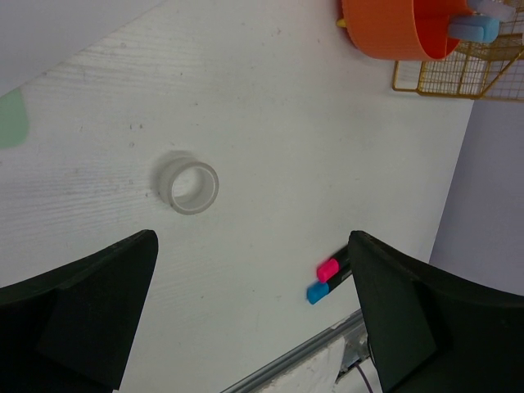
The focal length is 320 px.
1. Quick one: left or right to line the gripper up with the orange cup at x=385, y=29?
right
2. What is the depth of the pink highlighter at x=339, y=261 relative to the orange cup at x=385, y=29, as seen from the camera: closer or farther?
farther
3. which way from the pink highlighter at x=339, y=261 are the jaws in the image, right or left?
left
